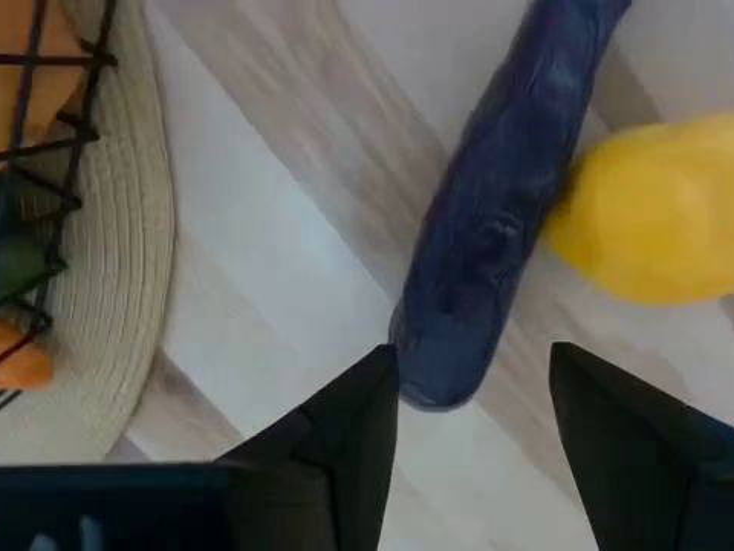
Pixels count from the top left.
Prompt: How far should I advance the hand so its fingertips are level with the yellow lemon? Roughly is fine.
Response: 22 millimeters ahead.

Prompt: How far should I advance the hand so its fingertips are level with the dark purple eggplant? Roughly is fine.
Response: 35 millimeters ahead.

Prompt: Is the yellow lemon right of the gripper or left of it?
Response: Right, judging by the image.

Prompt: What's the image-vertical offset of the yellow lemon from the gripper's line in the wrist camera? Roughly is fine.
Response: I'd say 31 millimeters up.

Prompt: Calculate the gripper-frame translation, excluding approach, that aligns the gripper with the dark purple eggplant. Roughly is fine.
Response: 9 millimeters right and 32 millimeters up, roughly.

